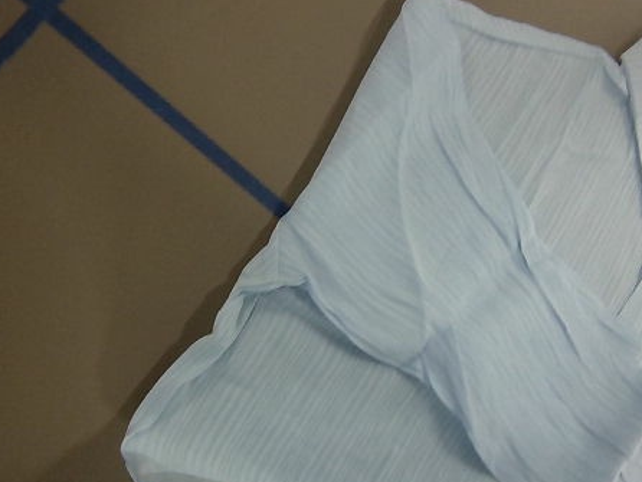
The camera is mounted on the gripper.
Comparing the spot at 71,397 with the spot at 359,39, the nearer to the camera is the spot at 71,397.
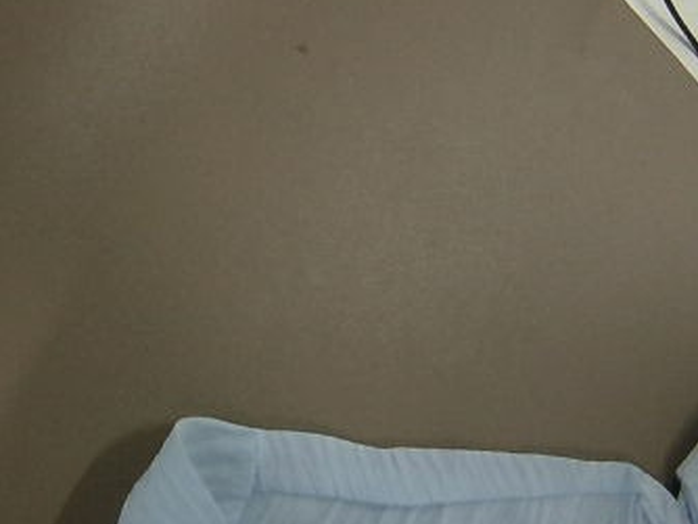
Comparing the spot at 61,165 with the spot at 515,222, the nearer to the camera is the spot at 61,165.
